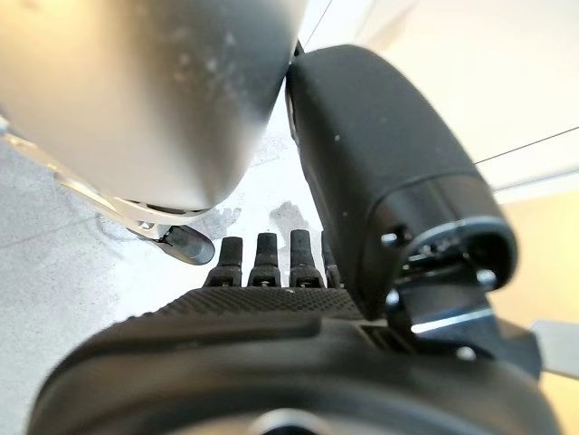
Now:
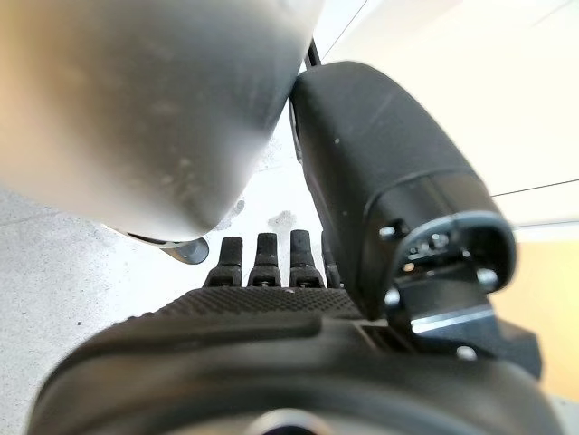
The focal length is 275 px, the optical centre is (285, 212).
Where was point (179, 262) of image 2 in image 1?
[186, 264]
